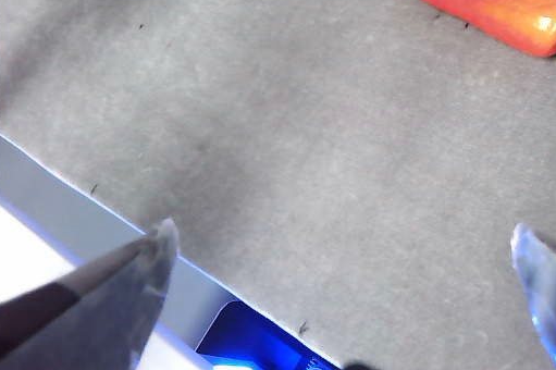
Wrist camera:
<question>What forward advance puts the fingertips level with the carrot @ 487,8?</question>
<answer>238 millimeters</answer>
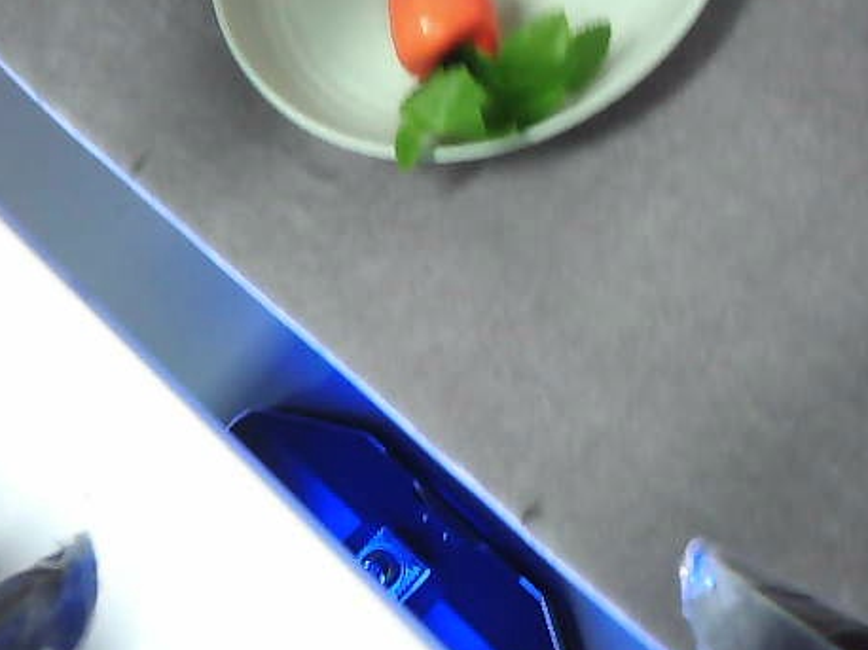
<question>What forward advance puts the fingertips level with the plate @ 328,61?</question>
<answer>256 millimeters</answer>
